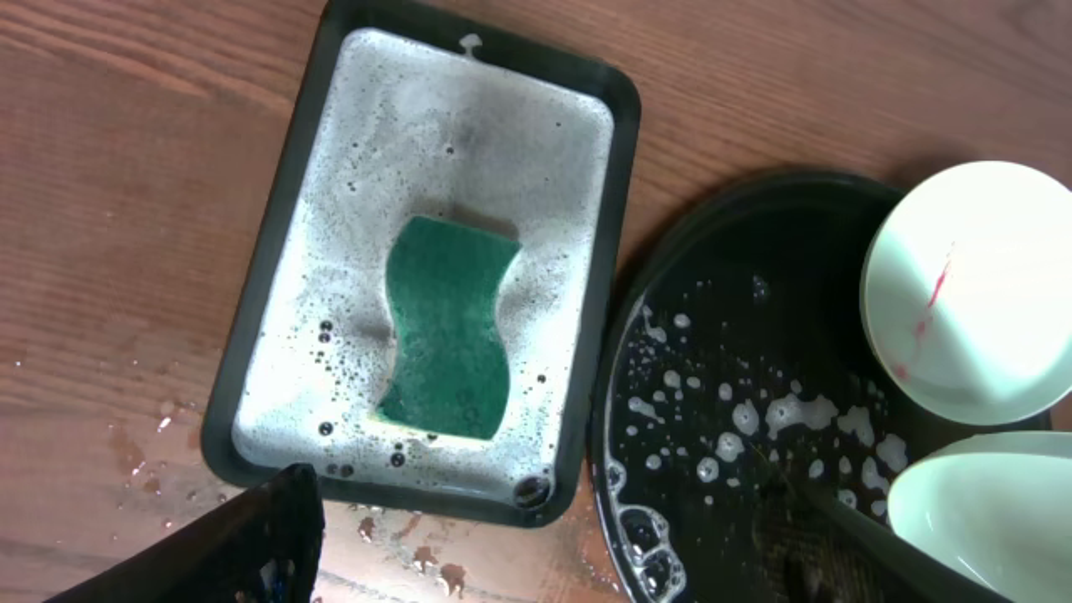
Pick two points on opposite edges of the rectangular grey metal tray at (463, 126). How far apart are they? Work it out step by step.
Actual size ≈ 19.7 cm
Opposite edges: (260, 233), (608, 292)
Apparent size = sqrt((608 - 260)^2 + (292 - 233)^2) = 353 px
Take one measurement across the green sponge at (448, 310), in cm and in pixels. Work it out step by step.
Actual size ≈ 11.1 cm
Opposite edges: (440, 433), (454, 226)
Apparent size = sqrt((454 - 440)^2 + (433 - 226)^2) = 207 px
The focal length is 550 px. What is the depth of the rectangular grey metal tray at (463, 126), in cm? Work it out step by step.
Depth = focal length * actual size / apparent size = 550 * 19.7 / 353 = 30.7 cm
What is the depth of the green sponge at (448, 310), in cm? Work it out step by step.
Depth = focal length * actual size / apparent size = 550 * 11.1 / 207 = 29.5 cm
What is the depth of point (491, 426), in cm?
29.3
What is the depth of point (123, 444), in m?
0.277
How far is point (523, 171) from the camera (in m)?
0.337
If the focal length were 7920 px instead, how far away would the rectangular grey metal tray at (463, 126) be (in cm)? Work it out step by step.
Depth = focal length * actual size / apparent size = 7920 * 19.7 / 353 = 442.0 cm
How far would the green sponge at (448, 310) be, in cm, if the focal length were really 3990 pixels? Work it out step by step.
Depth = focal length * actual size / apparent size = 3990 * 11.1 / 207 = 214.0 cm
